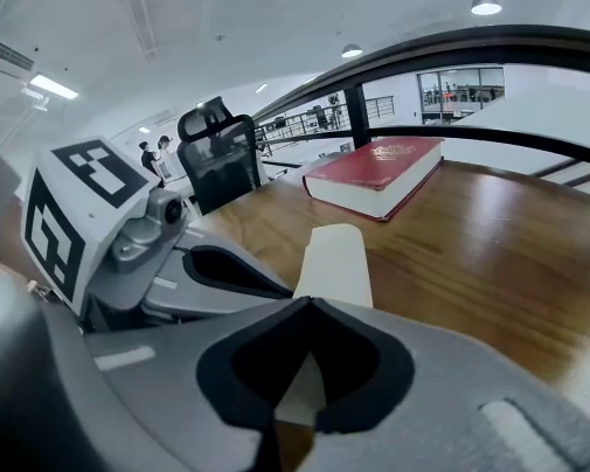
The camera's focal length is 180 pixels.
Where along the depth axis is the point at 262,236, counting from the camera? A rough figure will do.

~285 mm

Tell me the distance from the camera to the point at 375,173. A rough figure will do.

~223 mm

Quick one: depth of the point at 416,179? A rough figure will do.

~233 mm

